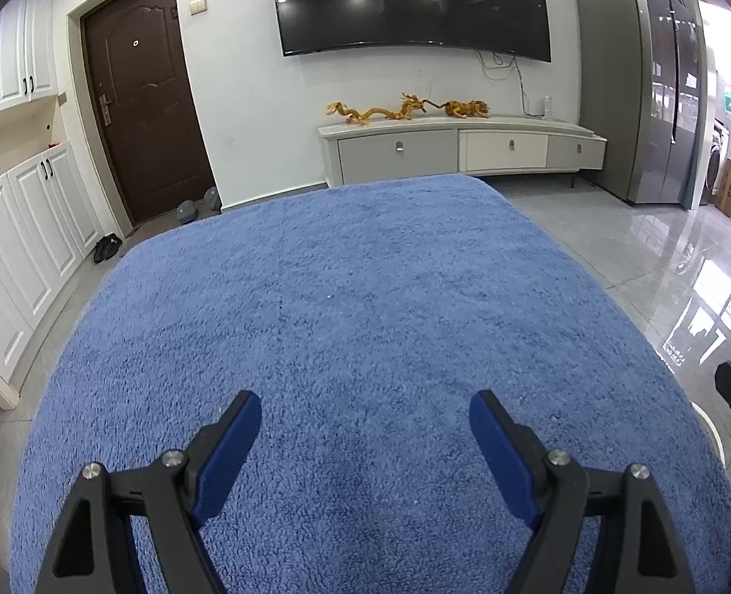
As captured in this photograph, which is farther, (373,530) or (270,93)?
(270,93)

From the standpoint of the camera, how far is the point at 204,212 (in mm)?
1792

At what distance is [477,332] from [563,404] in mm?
81

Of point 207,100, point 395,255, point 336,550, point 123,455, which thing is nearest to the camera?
point 336,550

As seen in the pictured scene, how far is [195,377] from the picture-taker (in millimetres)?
207

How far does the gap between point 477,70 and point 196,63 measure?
1.493 metres

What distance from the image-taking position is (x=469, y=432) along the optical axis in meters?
0.157

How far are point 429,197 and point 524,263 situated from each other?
174 mm

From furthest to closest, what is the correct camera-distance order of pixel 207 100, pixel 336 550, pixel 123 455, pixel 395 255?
1. pixel 207 100
2. pixel 395 255
3. pixel 123 455
4. pixel 336 550

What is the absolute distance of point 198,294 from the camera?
0.288 m

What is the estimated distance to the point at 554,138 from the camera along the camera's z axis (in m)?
1.421

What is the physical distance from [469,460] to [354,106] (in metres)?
1.645

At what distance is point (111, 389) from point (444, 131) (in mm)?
1536

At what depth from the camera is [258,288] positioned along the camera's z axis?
28.3cm

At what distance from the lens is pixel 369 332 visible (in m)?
0.226

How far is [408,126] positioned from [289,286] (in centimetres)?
127.9

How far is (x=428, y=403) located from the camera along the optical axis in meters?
0.176

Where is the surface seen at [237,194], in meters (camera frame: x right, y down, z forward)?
(-0.696, -0.564, 1.549)

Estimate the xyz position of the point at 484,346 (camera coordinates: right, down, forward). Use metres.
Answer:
(0.081, 0.033, 0.203)

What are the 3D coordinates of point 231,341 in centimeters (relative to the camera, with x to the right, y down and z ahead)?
(-10.6, 3.5, 23.3)

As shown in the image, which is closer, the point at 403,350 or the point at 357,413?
the point at 357,413

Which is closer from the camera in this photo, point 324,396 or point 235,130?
point 324,396

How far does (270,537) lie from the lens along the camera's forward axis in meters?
0.119
